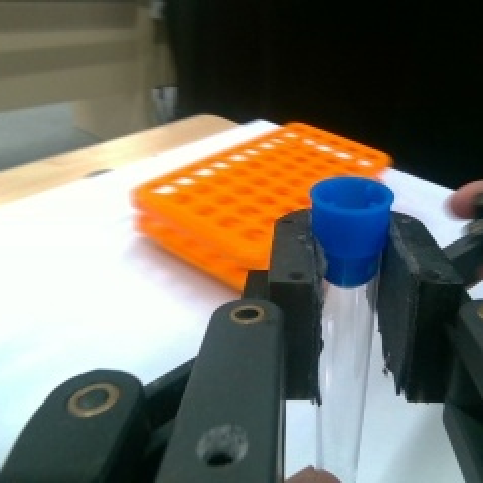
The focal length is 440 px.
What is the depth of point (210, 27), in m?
1.347
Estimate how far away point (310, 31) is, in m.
1.194
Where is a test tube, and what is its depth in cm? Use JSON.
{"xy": [361, 192], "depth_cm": 10.8}
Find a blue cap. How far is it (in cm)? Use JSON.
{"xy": [357, 222], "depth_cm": 9.3}
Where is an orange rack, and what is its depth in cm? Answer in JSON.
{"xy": [212, 206], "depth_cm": 32.6}
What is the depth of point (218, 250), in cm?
29.9
